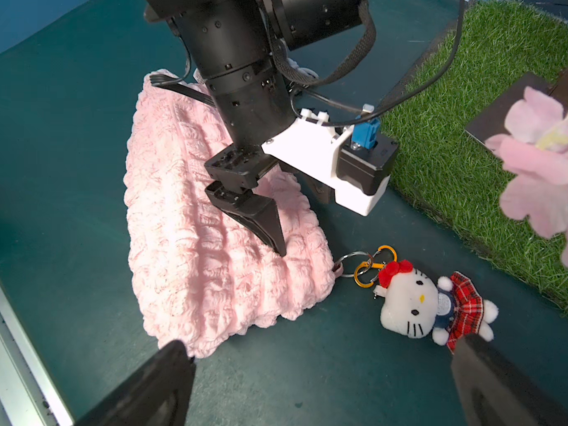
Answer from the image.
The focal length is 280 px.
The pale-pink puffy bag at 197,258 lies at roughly 238 millimetres from the camera.
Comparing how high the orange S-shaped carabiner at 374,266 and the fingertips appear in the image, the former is higher.
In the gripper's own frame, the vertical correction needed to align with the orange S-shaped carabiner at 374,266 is 100 millimetres down.
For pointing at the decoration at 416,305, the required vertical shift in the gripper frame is down.
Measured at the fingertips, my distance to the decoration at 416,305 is 188 millimetres.
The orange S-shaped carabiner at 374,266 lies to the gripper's right.
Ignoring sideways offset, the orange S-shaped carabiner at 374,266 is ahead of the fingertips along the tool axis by 175 millimetres.
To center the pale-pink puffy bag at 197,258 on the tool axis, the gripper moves 102 millimetres left and 58 millimetres down.
